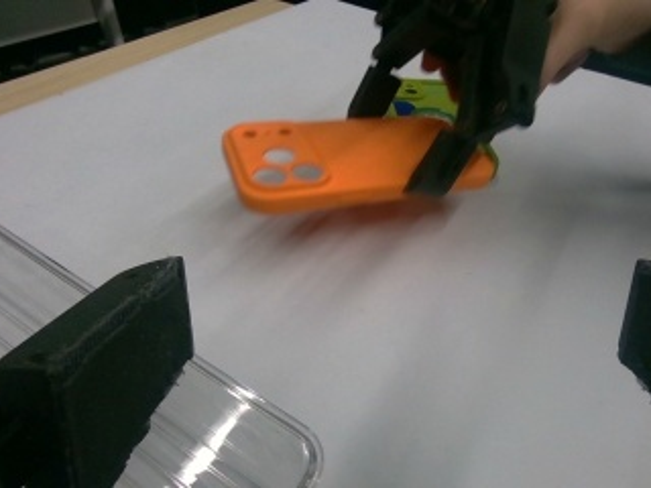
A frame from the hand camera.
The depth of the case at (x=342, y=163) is 24.5cm.
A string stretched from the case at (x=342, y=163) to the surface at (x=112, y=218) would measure 15.1cm.
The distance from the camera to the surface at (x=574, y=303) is 25.4cm.
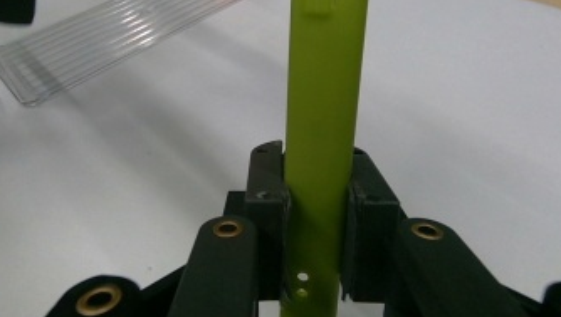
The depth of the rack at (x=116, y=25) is 31.2cm.
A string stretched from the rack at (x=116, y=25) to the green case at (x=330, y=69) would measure 30.1cm.
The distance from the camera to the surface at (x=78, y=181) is 21.0cm.
